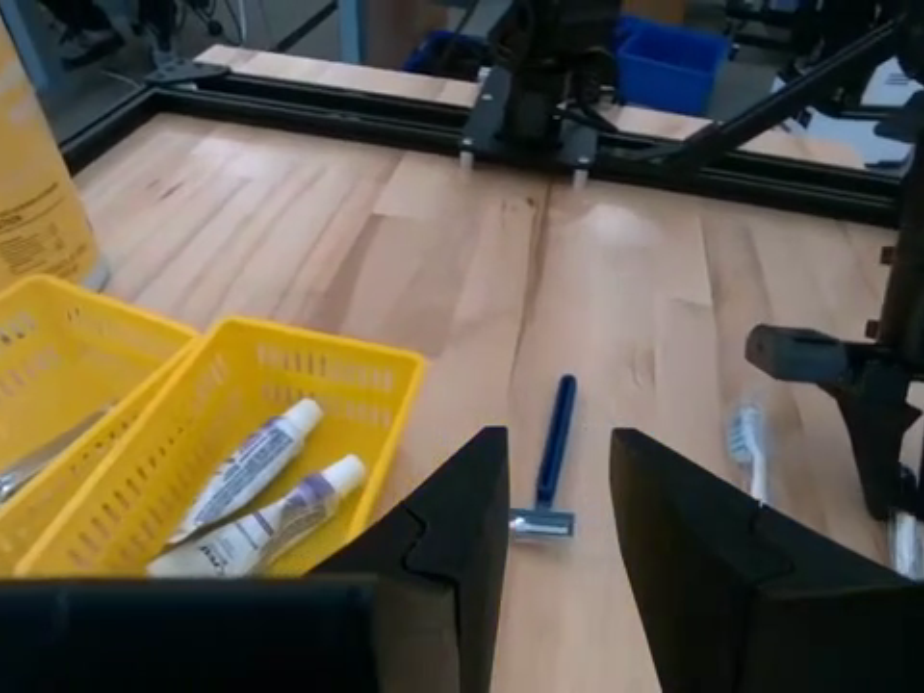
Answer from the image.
From the fingertips, the distance to the yellow bin at column 52, row 357 comes to 35.7 cm.
